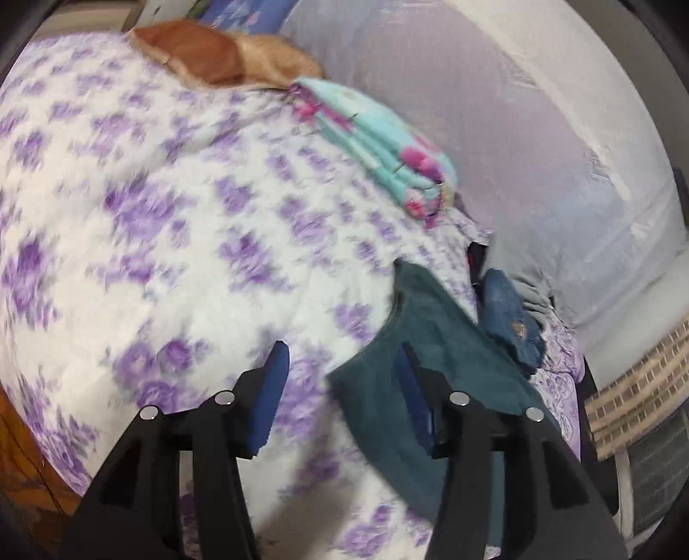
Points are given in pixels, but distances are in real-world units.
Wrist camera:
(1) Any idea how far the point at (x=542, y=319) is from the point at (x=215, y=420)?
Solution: 28.9 in
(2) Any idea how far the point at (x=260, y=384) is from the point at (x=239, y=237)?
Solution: 5.1 in
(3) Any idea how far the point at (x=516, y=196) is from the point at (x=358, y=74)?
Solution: 27.2 in
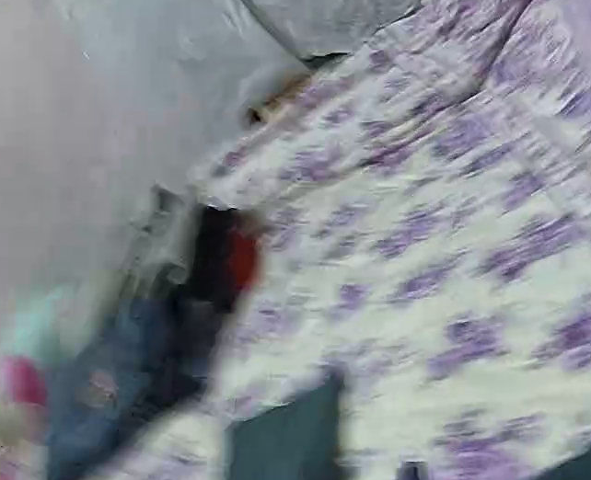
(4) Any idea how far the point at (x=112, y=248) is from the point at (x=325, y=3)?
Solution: 18.8 in
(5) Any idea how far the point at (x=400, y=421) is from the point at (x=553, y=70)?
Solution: 17.7 in
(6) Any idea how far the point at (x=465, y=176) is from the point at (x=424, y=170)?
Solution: 3.3 in
